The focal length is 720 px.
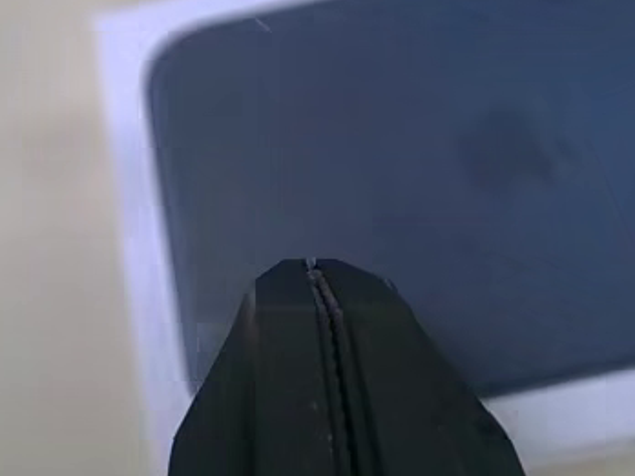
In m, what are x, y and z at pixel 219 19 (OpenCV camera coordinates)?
(-0.017, -0.038, 0.123)

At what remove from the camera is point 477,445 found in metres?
0.065

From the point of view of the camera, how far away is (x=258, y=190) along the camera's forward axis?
4.36 inches

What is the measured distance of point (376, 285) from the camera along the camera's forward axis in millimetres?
83

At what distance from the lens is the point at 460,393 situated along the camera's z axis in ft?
0.227

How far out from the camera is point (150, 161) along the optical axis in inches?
4.56

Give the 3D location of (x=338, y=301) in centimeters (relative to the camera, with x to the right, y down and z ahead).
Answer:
(0.2, 0.7, 7.7)

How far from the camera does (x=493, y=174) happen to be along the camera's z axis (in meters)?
0.107

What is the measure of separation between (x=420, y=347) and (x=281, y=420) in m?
0.017

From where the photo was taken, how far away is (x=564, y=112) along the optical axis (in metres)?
0.111

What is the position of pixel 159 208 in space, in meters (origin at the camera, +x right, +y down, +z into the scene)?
(-0.025, -0.005, 0.113)

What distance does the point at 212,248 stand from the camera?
0.357 feet

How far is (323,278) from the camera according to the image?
0.085 m
